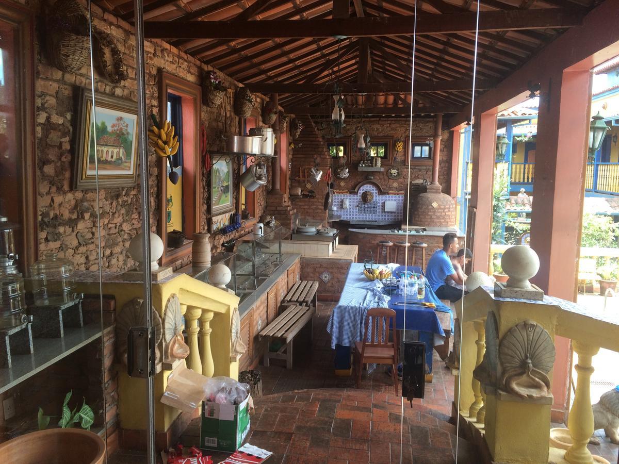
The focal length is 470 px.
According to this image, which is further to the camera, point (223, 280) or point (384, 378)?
point (384, 378)

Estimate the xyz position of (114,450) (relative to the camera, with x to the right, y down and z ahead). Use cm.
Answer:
(-100, 112, 239)

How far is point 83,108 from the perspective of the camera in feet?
10.2

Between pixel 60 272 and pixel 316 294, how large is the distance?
5285 mm

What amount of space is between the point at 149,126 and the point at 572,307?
3601 mm

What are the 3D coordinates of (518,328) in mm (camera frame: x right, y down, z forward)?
(925, 429, 2078)

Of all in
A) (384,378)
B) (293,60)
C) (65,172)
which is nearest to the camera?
(65,172)

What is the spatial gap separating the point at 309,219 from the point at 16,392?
8.83m

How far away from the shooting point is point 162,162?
14.7 ft

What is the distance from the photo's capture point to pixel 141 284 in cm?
232

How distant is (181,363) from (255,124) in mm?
5959

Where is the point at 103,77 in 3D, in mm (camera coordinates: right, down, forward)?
(-1529, -1146, 3479)

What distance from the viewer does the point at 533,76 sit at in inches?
188

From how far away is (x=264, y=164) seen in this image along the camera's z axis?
6988 millimetres

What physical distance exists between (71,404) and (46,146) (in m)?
1.51

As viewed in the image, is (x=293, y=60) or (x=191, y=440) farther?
(x=293, y=60)

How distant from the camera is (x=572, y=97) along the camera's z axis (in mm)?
4004

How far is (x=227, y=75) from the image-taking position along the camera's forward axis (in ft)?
21.1

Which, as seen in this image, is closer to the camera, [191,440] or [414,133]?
[191,440]

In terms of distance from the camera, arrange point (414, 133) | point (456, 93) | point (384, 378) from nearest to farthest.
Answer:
point (384, 378)
point (456, 93)
point (414, 133)

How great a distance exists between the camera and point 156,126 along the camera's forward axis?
421cm

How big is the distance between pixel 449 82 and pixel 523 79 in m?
1.92

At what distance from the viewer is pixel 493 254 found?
20.4 feet
